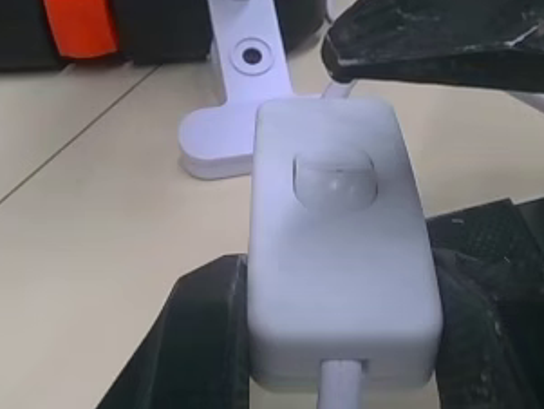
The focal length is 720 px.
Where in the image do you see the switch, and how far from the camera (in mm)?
[342,237], 89 mm

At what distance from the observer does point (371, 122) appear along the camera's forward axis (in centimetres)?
10.9

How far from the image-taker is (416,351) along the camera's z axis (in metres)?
0.082

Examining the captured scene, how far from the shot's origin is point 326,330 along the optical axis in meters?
0.083

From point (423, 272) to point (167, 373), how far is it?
0.033 metres

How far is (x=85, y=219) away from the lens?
0.888 feet

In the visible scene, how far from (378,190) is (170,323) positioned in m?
0.035

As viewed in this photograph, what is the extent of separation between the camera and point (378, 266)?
3.35 inches

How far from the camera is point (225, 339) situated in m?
0.075

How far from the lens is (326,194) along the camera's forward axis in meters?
0.095

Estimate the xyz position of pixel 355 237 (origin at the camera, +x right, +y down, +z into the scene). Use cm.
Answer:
(1.0, 0.4, 8.9)

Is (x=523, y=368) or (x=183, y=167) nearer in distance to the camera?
(x=523, y=368)

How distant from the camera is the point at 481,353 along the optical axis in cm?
7.3

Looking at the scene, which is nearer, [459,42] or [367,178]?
[459,42]

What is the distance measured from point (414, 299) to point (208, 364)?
26mm

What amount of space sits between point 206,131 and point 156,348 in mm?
216

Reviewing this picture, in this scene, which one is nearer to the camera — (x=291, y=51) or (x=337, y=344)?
(x=337, y=344)

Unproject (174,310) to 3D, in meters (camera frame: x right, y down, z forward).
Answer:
(-0.011, 0.012, 0.079)
